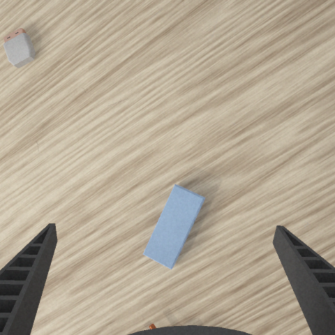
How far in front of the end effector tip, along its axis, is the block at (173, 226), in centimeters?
8.6 cm from the fingertips.
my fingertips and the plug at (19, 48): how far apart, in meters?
Close to 0.242 m.
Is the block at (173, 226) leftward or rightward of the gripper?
Right, as far as I can tell.
